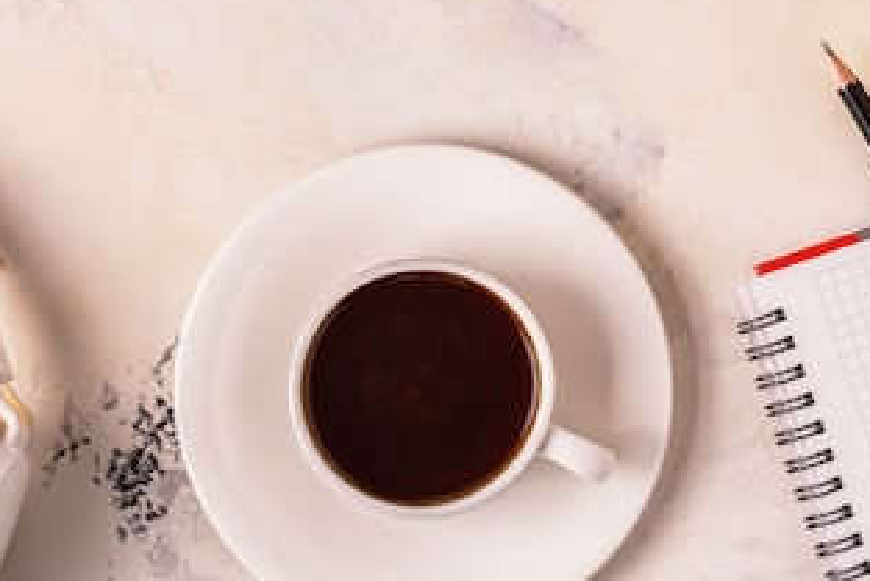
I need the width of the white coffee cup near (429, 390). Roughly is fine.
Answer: Approximately 0.08 m.
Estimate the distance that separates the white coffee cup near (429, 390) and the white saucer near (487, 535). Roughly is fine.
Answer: Roughly 0.05 m.
